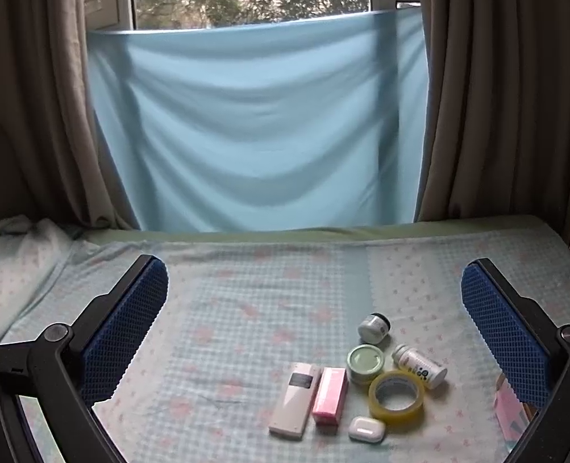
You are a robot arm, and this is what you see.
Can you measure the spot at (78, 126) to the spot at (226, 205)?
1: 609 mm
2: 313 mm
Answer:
1
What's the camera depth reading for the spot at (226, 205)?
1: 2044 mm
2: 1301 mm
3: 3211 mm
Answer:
2
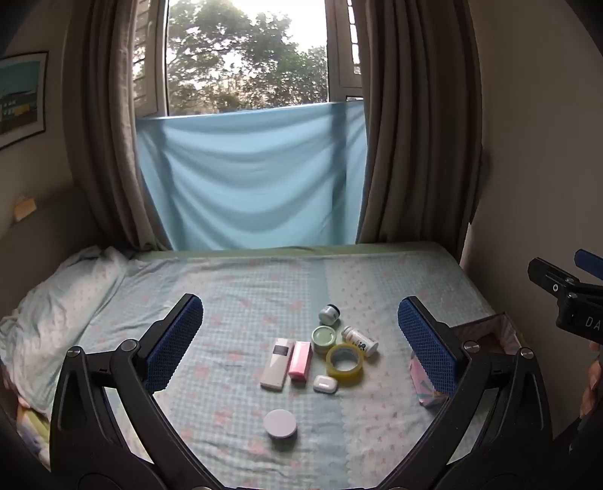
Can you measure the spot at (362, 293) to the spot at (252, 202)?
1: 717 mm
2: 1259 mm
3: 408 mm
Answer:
1
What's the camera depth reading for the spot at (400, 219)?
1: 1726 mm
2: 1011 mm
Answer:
2
